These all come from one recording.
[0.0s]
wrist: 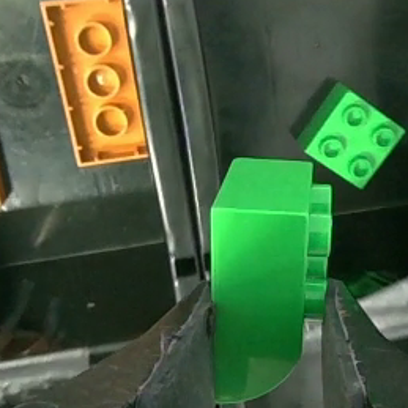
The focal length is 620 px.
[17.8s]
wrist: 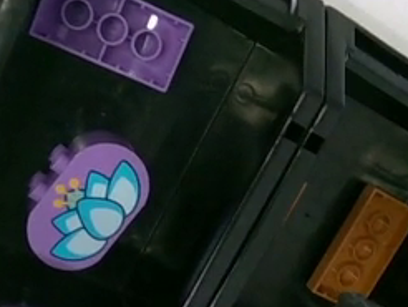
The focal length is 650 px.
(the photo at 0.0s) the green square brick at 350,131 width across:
4.1 centimetres.
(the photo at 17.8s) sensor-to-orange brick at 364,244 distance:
34.9 centimetres.
